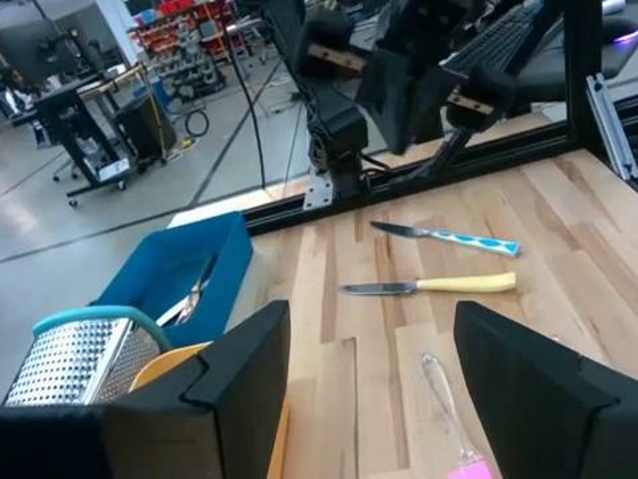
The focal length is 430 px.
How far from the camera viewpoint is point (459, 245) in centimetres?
54.3

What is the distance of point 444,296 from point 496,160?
282 millimetres

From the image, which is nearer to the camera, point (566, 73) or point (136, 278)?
point (566, 73)

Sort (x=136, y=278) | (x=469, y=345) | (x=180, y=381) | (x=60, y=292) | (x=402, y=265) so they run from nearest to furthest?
(x=180, y=381), (x=469, y=345), (x=402, y=265), (x=136, y=278), (x=60, y=292)

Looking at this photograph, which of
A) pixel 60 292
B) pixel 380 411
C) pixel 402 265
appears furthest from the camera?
pixel 60 292

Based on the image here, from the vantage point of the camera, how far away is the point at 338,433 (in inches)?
15.27

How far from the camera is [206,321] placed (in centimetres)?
53.1

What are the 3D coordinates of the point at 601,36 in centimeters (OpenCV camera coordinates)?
(36.8, -26.4, 54.4)

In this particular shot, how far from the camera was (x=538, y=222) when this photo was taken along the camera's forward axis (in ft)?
1.729

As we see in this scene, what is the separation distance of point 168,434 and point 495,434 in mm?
67

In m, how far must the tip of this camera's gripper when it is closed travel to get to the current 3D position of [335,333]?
0.395

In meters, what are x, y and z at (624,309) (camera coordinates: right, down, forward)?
(0.286, 0.065, 0.389)

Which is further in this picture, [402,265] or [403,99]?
[402,265]

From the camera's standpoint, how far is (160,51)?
181.54 inches

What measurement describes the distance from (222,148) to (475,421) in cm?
389.5

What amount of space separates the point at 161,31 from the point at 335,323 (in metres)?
4.887

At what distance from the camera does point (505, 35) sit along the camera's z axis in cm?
88.3

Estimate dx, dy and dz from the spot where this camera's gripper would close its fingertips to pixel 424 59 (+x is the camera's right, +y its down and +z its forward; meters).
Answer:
(0.073, -0.168, 0.241)

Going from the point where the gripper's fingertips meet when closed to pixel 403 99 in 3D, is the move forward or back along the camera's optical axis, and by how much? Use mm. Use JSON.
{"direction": "forward", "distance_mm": 229}

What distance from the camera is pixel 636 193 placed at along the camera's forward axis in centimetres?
50.9

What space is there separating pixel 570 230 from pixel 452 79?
27.1cm

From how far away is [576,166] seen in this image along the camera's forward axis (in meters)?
0.593

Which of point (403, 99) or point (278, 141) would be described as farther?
point (278, 141)

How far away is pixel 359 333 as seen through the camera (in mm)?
482

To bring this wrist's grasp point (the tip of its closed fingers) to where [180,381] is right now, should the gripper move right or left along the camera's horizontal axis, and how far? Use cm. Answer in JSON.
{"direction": "left", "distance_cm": 3.5}

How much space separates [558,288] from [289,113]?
398.9 centimetres

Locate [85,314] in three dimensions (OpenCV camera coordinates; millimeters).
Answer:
(-250, 81, 468)
